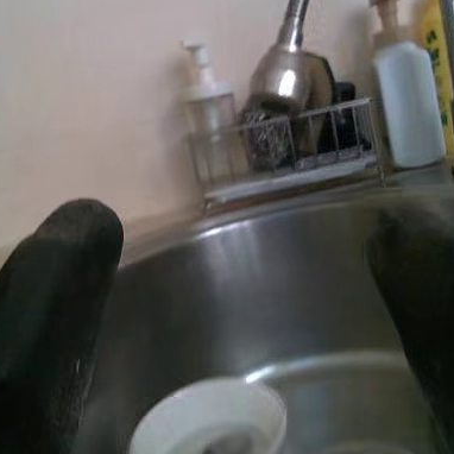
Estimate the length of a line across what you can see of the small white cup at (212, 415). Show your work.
Physical size ≈ 11.1 cm
Edge pixels: (145, 415), (285, 415)
Apparent size = 285 - 145 = 140 px
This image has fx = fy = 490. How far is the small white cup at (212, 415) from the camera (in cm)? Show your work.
Distance = focal length × physical size / apparent size = 490 × 11.1 / 140 = 38.9 cm
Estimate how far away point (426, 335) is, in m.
0.08
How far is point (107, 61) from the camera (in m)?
0.57
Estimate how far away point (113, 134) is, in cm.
58.2
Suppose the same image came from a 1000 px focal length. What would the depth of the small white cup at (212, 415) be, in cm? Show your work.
Distance = focal length × physical size / apparent size = 1000 × 11.1 / 140 = 79.3 cm
